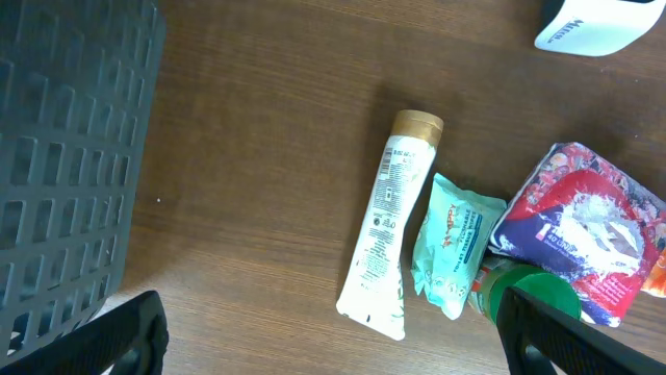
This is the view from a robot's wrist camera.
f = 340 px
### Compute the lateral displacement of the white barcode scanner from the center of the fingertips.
The lateral offset of the white barcode scanner from the gripper fingertips is 0.248 metres to the right.

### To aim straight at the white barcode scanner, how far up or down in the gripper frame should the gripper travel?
Relative to where the jaws point in the wrist view, the white barcode scanner is 0.070 metres up.

